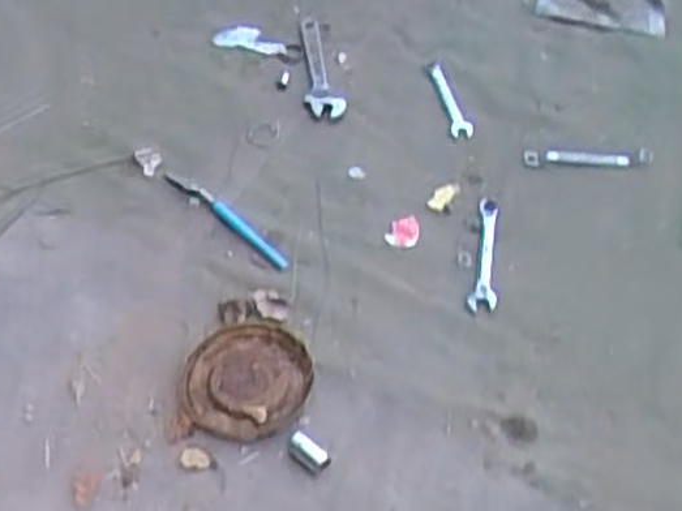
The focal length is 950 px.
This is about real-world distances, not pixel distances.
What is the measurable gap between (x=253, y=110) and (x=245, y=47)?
0.09 metres

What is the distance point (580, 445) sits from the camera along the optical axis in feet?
2.73

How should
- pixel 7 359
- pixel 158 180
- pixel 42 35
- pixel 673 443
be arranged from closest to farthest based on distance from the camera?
pixel 673 443
pixel 7 359
pixel 158 180
pixel 42 35

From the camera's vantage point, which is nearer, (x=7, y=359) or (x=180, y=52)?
(x=7, y=359)

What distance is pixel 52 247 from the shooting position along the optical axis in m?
1.01

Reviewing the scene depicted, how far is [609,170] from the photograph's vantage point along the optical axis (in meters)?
0.99

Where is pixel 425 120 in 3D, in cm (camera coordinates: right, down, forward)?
(9.4, -15.0, 105.7)

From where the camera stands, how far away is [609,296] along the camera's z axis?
917mm

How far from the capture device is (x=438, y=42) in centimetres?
111.7

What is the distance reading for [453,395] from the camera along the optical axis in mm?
870

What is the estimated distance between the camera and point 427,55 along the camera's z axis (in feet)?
3.65

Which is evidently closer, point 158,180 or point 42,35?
point 158,180

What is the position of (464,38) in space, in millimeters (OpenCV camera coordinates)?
(147, -257, 1129)

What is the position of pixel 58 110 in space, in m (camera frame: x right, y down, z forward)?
(-0.341, -0.175, 1.133)

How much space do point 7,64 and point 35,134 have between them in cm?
14.6

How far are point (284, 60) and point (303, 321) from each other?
0.37 meters

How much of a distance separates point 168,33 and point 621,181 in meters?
0.59

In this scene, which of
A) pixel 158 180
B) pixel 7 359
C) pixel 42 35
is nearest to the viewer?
pixel 7 359

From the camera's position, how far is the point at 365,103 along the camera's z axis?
1082mm

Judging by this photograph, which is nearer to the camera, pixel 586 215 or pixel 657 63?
pixel 586 215

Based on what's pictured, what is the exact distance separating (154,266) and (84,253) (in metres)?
0.08

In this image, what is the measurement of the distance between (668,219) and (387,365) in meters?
0.31

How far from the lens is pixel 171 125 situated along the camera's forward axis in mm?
1114
